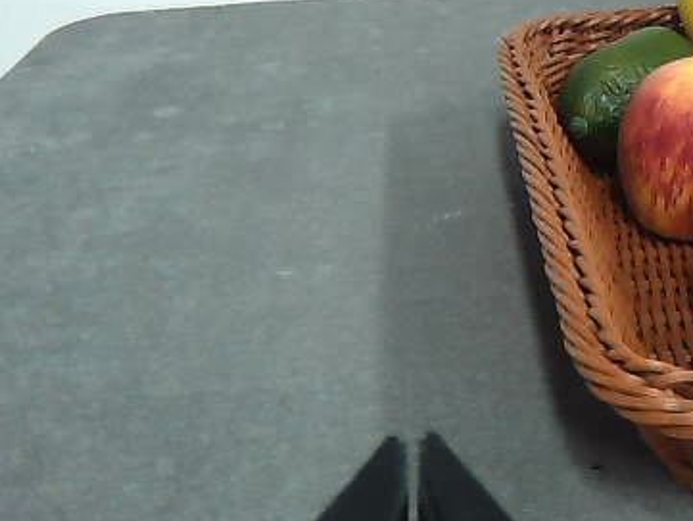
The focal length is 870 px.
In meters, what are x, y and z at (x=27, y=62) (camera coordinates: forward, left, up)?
(0.655, 0.231, 0.144)

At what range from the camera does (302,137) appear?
1.608 ft

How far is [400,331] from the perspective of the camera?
0.335 m

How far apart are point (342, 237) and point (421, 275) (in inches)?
1.97

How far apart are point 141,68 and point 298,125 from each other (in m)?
0.170

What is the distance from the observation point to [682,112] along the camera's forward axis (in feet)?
1.016

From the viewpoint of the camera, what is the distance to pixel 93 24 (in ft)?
2.369

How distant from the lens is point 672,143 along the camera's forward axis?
0.312m

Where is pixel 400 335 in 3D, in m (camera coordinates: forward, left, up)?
(0.334, -0.021, -0.029)

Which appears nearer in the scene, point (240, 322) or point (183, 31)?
point (240, 322)

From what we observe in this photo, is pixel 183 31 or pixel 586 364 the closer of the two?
pixel 586 364

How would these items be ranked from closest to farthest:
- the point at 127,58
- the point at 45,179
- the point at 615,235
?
the point at 615,235 < the point at 45,179 < the point at 127,58

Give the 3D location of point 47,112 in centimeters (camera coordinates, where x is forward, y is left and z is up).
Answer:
(56.1, 18.6, 9.2)

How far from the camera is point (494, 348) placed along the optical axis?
32.1 centimetres

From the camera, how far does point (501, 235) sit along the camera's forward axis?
38.3 cm

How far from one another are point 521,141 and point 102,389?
0.593ft

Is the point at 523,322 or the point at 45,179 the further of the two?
the point at 45,179

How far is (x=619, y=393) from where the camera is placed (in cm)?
21.1

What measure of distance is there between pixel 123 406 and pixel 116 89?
0.325 meters

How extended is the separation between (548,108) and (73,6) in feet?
1.604

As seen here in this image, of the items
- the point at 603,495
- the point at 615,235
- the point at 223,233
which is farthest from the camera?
the point at 223,233

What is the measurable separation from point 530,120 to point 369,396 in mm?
127

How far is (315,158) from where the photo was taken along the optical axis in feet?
1.533
